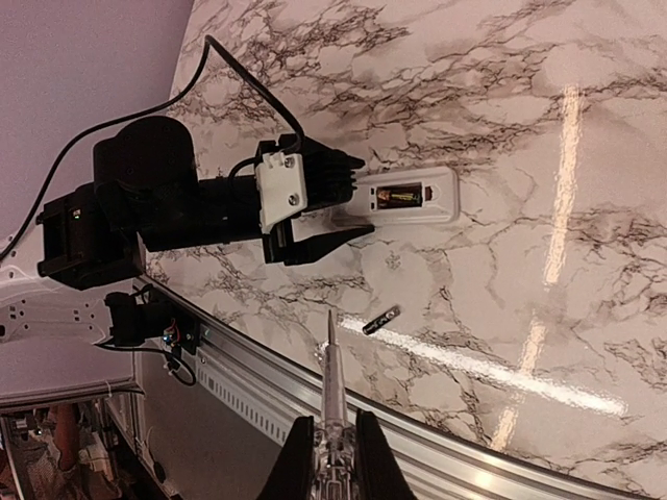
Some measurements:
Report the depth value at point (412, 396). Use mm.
Roughly 318 mm.
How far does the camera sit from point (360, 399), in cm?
Depth: 35.6 cm.
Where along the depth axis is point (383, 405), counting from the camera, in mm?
It's roughly 338 mm from the lens.
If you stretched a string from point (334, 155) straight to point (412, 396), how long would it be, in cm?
Roughly 23.5 cm.
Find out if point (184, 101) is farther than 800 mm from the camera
nope
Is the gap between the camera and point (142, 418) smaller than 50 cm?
nope
